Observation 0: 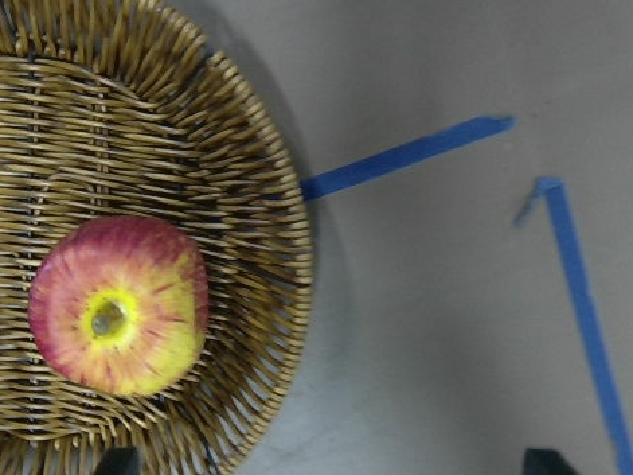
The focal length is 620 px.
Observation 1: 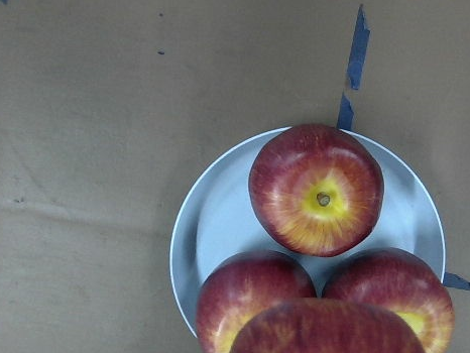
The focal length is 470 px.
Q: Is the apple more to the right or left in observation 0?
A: left
